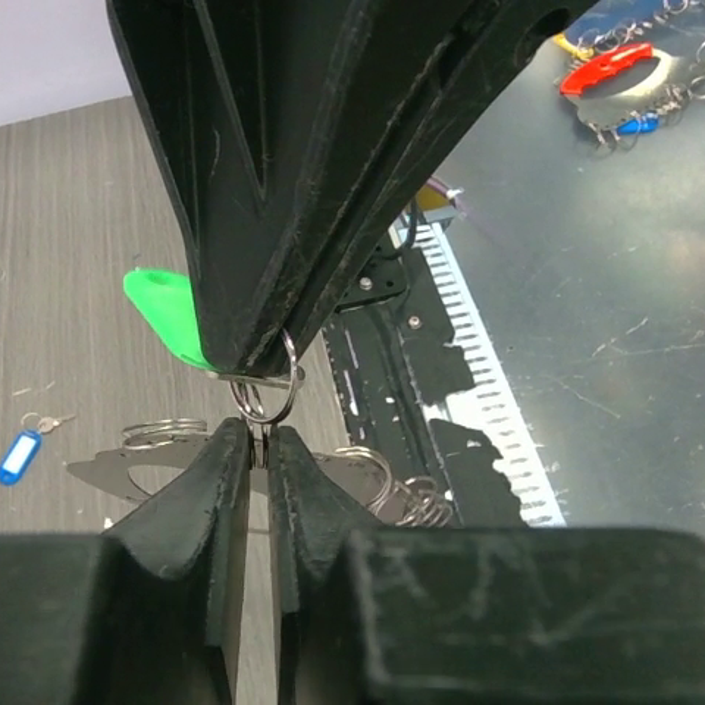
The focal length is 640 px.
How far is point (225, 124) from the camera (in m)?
0.116
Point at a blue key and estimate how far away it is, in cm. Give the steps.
Location: (16, 458)
Edge pixels: (2, 484), (34, 431)
Size in the image = √((34 − 2)² + (484 − 431)²) = 62 px
Actual size ≈ 4.8 cm
Depth = focal length × actual size / size in the image = 640 × 4.8 / 62 = 49.5 cm
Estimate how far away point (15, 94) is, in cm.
75.1
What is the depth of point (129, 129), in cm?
71.8
